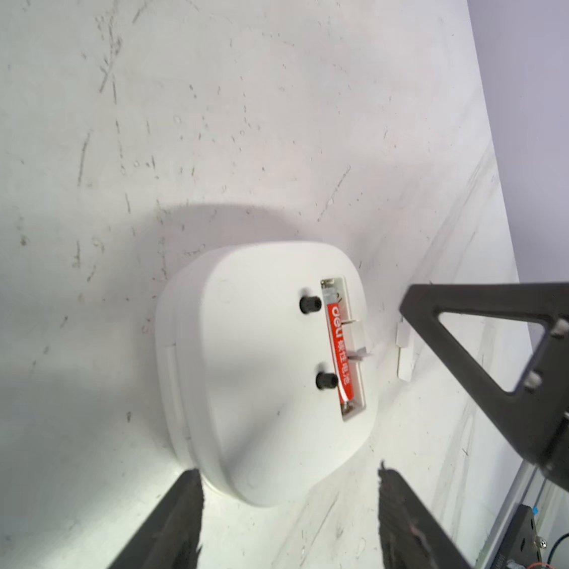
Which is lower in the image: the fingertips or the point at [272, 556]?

The point at [272, 556]

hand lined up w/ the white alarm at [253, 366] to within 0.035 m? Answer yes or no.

Yes

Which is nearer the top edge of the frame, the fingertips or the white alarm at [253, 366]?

The white alarm at [253, 366]

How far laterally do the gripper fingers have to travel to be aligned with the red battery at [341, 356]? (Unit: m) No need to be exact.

0.02 m to the right

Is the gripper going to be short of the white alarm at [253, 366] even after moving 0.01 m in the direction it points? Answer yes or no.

Yes

